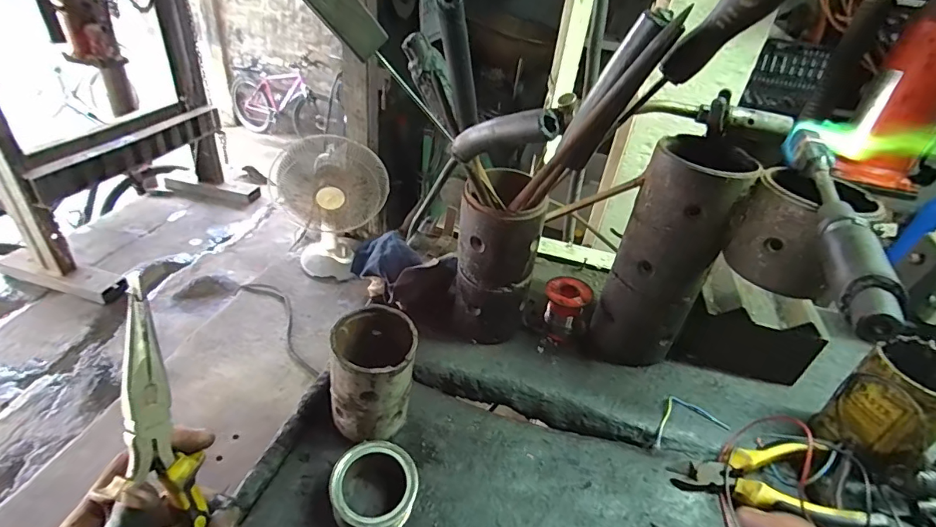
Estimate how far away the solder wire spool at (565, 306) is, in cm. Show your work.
Edge pixels: (560, 276), (560, 343)
Actual span ≈ 7.5 cm
Apparent span = 343 − 276 = 67 px
Focal length ≈ 460 px
Distance from the camera = focal length × actual span ÷ apparent span = 460 × 7.5 ÷ 67 = 51.5 cm
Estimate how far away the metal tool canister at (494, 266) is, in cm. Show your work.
Edge pixels: (511, 168), (476, 341)
Actual span ≈ 18.4 cm
Apparent span = √((511 − 476)² + (341 − 168)²) = 177 px
Distance from the camera = focal length × actual span ÷ apparent span = 460 × 18.4 ÷ 177 = 47.8 cm
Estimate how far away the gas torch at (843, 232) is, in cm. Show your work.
Edge pixels: (789, 133), (892, 336)
Actual span ≈ 16.1 cm
Apparent span = √((892 − 789)² + (336 − 133)²) = 228 px
Distance from the camera = focal length × actual span ÷ apparent span = 460 × 16.1 ÷ 228 = 32.5 cm
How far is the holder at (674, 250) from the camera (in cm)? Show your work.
Edge pixels: (721, 137), (606, 361)
Actual span ≈ 25.7 cm
Apparent span = √((721 − 606)² + (361 − 137)²) = 252 px
Distance from the camera = focal length × actual span ÷ apparent span = 460 × 25.7 ÷ 252 = 46.9 cm
